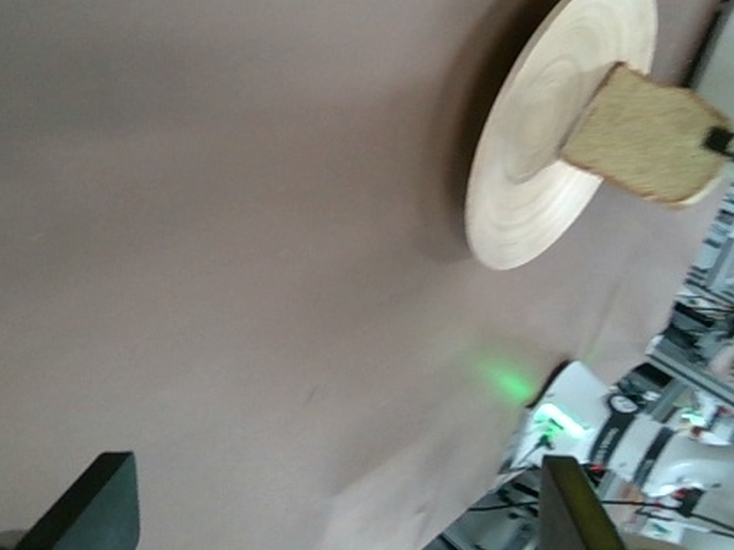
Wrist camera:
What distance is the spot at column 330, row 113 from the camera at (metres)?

0.455 m.

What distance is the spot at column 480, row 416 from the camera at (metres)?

0.998 m.

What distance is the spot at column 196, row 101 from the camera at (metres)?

0.371 m.

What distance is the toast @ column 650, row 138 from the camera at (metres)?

0.649 m.

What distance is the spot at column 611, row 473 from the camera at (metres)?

1.138 m.

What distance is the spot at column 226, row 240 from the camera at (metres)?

0.442 m.

